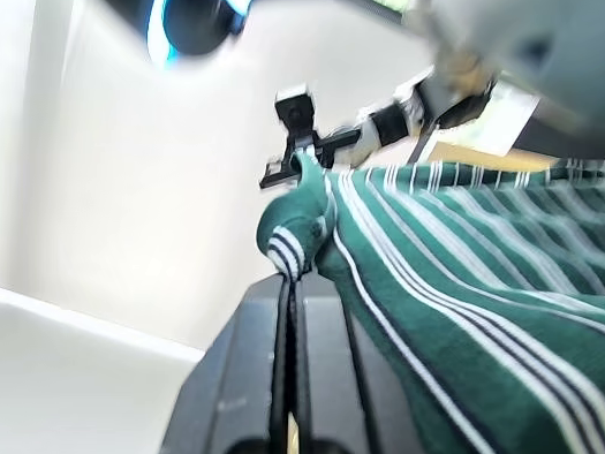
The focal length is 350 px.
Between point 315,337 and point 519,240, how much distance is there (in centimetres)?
10.6

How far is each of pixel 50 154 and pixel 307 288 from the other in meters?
1.116

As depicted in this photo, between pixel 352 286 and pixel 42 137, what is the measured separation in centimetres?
111.3

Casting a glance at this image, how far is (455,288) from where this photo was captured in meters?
0.105

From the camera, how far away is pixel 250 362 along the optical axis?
0.196 feet

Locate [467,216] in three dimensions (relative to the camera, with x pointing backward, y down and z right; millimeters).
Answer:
(-144, -4, 66)

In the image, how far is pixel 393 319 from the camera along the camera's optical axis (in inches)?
3.57

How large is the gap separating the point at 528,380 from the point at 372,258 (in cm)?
5.2

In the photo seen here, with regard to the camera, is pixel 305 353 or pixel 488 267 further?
pixel 488 267

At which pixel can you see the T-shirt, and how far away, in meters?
(299, 231), 0.100 meters

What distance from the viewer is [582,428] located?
0.061 m

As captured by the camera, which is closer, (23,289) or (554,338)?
(554,338)

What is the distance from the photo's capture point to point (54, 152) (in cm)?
93.1

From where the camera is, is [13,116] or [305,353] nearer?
[305,353]

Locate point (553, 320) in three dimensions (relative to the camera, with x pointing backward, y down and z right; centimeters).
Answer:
(-8.1, 2.1, 5.7)

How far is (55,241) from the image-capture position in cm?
99.6

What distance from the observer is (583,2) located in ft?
0.530

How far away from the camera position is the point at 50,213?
973mm
